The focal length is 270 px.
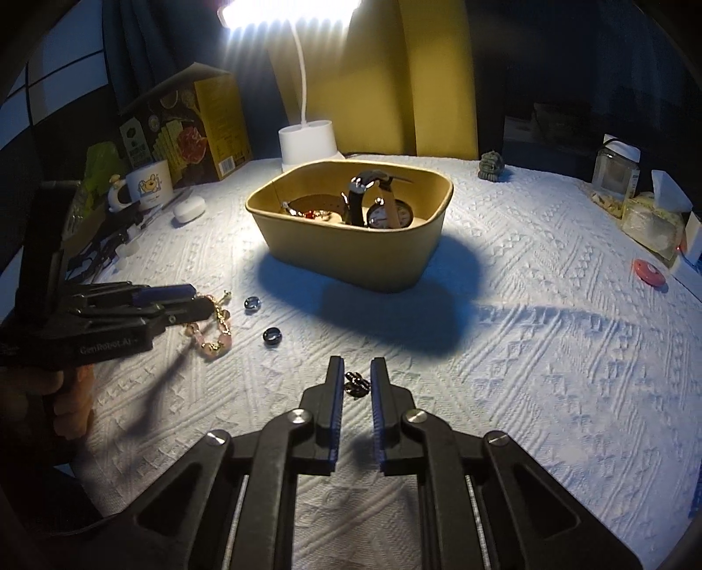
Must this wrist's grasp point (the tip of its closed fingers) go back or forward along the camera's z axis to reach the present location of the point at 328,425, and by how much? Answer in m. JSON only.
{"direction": "back", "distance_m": 0.055}

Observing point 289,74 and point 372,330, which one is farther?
point 289,74

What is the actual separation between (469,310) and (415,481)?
115mm

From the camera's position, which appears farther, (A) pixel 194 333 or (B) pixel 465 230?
(B) pixel 465 230

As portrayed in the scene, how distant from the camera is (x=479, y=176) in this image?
326mm

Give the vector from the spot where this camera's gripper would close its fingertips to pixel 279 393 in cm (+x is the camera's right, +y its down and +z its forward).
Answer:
(-4.5, 2.2, 1.7)

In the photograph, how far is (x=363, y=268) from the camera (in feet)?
0.59

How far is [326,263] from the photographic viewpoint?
197mm

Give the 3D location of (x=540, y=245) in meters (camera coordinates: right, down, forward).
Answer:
(0.179, -0.046, 0.210)

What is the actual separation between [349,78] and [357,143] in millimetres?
126

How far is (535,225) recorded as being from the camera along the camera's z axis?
9.20 inches

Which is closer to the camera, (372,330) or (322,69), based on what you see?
(372,330)

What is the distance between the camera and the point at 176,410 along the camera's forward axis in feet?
0.45

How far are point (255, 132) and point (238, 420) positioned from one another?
566mm

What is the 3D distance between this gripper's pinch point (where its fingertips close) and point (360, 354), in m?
0.03

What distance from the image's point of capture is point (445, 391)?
13.5 cm

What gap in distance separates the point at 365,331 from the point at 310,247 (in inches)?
2.85

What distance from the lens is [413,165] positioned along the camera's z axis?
38.4 cm

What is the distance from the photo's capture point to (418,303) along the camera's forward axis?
0.18 metres

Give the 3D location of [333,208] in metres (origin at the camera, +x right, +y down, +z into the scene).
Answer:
(-0.020, -0.079, 0.244)

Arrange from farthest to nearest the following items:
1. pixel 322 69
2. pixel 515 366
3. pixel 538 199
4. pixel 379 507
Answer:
1. pixel 322 69
2. pixel 538 199
3. pixel 515 366
4. pixel 379 507

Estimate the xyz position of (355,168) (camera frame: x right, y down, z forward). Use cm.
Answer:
(0.1, -12.6, 25.1)

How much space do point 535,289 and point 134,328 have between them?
27.0 cm

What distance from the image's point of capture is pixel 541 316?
15.6 centimetres

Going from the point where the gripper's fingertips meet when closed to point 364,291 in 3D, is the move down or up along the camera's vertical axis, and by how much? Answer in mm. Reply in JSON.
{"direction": "up", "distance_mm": 38}

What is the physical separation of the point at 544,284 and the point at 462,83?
320mm

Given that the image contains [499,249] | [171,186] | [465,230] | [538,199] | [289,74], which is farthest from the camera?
[171,186]
